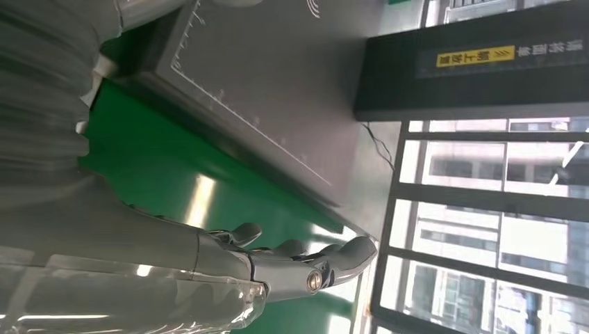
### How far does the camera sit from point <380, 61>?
48.8 cm.

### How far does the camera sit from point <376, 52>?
49.6 cm.

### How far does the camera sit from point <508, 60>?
38.6 cm.

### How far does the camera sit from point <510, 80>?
37.9 cm.

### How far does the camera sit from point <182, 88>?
22.6 cm.

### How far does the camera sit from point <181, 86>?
22.5 cm.

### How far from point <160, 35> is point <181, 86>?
3.8 cm.

